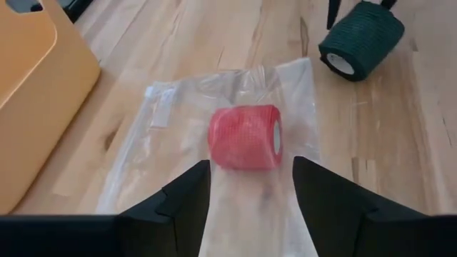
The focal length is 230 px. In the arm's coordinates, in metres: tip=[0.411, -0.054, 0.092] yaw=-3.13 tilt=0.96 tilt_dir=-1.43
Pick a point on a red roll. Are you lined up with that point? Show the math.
Red roll: pixel (244, 135)
Spot straight below the gripper: (265, 221)
Gap right in the image ≈ -0.008 m
Gap up in the image ≈ 0.055 m
Image right, in the arm's axes = (cos(yaw), sin(yaw)) = (cos(-3.13), sin(-3.13)) = (-1.000, -0.012)
Image up, in the arm's axes = (-sin(yaw), cos(yaw)) = (0.012, -1.000)
Move = gap right × image right + gap up × image up = -0.008 × (-1.000, -0.012) + 0.055 × (0.012, -1.000) = (0.009, -0.055) m
Goal = tip + move = (0.411, -0.054) + (0.009, -0.055) = (0.420, -0.109) m
Distance to move = √(0.009² + (-0.055)²) = 0.056 m
Lined up (within 0.02 m)? 0.056 ≥ 0.02, so no
